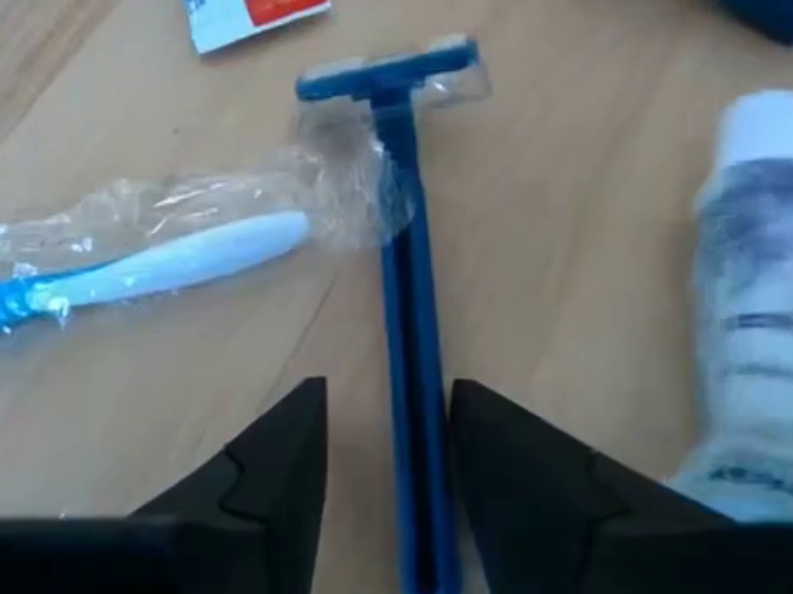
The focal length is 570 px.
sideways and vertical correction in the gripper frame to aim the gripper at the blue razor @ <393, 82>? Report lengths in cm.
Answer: Go 0.1 cm right and 5.9 cm up.
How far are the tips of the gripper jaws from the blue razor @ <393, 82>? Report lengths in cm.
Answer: The gap is 7.1 cm.
